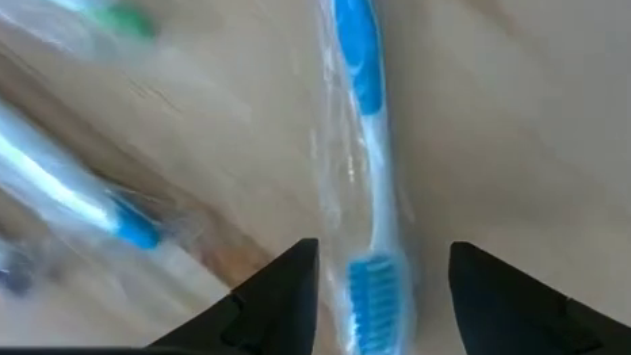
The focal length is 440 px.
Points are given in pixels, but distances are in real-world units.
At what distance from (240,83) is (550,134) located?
0.087m

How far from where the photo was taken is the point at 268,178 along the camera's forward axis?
12.6cm

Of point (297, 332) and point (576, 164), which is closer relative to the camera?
point (297, 332)

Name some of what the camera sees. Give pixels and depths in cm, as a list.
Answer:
- blue toothbrush (366, 121): 11.8 cm

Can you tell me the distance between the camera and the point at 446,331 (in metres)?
0.121

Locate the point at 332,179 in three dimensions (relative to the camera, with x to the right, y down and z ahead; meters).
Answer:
(0.005, 0.001, 0.124)

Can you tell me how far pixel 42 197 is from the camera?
0.135 meters

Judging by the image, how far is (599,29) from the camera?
11.2cm

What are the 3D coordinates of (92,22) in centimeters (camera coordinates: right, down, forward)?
(-6.3, -4.4, 13.1)

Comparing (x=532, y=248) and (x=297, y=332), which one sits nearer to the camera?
(x=297, y=332)

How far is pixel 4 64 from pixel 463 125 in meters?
0.133

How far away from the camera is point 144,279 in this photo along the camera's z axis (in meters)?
0.132

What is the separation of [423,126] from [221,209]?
0.062m

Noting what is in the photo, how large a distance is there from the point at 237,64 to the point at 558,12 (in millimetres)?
88

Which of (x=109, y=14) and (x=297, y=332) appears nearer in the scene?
(x=297, y=332)

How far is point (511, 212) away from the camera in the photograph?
0.384ft

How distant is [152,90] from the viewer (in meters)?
0.129

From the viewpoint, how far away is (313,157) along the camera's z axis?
0.124m
